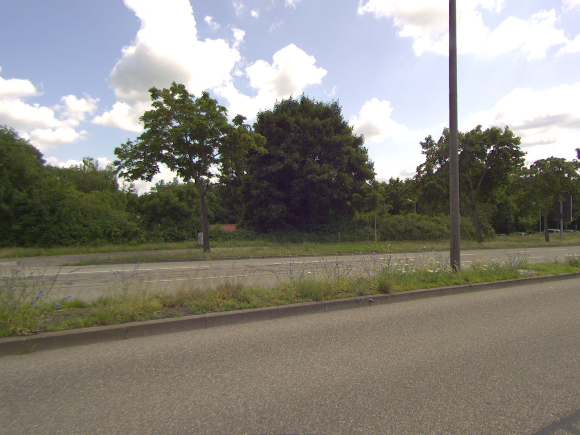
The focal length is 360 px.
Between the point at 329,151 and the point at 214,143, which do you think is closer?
the point at 214,143

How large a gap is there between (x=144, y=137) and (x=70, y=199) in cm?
744

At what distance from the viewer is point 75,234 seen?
22.3 m

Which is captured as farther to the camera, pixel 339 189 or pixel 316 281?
pixel 339 189

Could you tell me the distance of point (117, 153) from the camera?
19.0 metres

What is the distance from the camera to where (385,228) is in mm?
34007

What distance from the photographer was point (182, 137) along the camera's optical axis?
1857 cm

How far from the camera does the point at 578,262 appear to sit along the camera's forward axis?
1185 cm

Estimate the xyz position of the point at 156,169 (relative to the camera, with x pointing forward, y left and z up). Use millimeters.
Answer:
(21127, 7918, 2706)

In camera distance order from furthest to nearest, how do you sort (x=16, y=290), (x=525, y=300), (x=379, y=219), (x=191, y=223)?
(x=379, y=219) > (x=191, y=223) > (x=16, y=290) > (x=525, y=300)

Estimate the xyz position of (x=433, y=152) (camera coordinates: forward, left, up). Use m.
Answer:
(33.00, -13.24, 5.78)

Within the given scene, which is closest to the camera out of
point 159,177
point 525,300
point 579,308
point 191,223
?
point 579,308

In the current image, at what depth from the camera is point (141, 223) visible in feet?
85.1

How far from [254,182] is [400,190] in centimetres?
3068

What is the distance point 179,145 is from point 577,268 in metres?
17.4

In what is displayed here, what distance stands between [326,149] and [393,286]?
23.7 metres

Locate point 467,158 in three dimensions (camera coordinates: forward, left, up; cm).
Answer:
(3222, -1604, 512)

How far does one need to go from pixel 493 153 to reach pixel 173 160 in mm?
25206

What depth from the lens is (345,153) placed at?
29.0 metres

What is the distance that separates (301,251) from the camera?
20.6m

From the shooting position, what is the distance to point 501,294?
7.38 metres

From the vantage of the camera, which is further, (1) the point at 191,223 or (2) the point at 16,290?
(1) the point at 191,223

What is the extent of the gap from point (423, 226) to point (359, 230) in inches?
356
